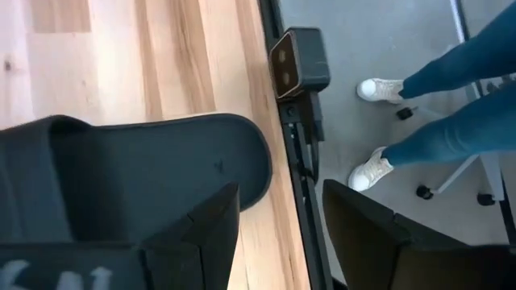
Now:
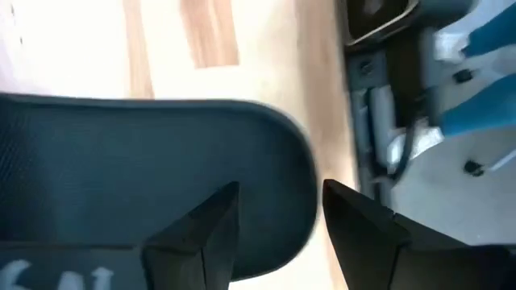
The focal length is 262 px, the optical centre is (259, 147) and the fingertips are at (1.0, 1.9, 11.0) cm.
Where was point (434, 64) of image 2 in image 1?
[318, 109]
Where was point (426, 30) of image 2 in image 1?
[311, 92]
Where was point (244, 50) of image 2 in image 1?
[218, 101]
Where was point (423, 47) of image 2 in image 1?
[312, 101]
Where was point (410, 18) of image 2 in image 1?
[302, 86]
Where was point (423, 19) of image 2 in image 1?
[307, 87]
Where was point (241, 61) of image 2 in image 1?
[216, 108]
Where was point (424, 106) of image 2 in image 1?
[317, 131]
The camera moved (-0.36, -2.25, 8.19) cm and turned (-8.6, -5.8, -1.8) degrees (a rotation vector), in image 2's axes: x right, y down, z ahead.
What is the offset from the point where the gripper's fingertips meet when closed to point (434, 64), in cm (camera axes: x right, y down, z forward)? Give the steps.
Same point in image 1: (318, 109)
Lens distortion: small
With the camera's turn undone = (318, 109) rotated by (8.6, 5.8, 1.8) degrees = (351, 68)
Parallax in x = 351 - 434 = -83 px
Pixels from centre = 351 - 259 = 92 px
Depth = (focal length * move right - pixels from centre * move ahead) / parallax = (262 * (-0.36) - 92 * 8.19) / (-83) = (-94.32 - 753.48) / (-83) = -847.8 / (-83) = 10.2 cm
Right of the camera = (x - centre x) * depth / focal length = (434 - 259) * 10.2 / 262 = 6.8 cm
Down from the camera = (y - centre y) * depth / focal length = (64 - 147) * 10.2 / 262 = -3.2 cm
From the fingertips = (right, down, depth) - fingertips = (6.8, -3.2, 10.2) - (1.0, 1.9, 11.0) = (5.8, -5.1, -0.8) cm
Between the fingers? no
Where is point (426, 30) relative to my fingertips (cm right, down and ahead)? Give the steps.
Same point in image 1: (311, 92)
Lens distortion: small
With the camera's turn undone = (311, 92) rotated by (8.6, 5.8, 1.8) degrees = (345, 49)
Parallax in x = 345 - 426 = -81 px
Pixels from centre = 345 - 259 = 86 px
Depth = (focal length * move right - pixels from centre * move ahead) / parallax = (262 * (-0.36) - 86 * 8.19) / (-81) = (-94.32 - 704.34) / (-81) = -798.66 / (-81) = 9.9 cm
Right of the camera = (x - centre x) * depth / focal length = (426 - 259) * 9.9 / 262 = 6.3 cm
Down from the camera = (y - centre y) * depth / focal length = (30 - 147) * 9.9 / 262 = -4.4 cm
From the fingertips = (right, down, depth) - fingertips = (6.3, -4.4, 9.9) - (1.0, 1.9, 11.0) = (5.3, -6.3, -1.1) cm
Between the fingers? no
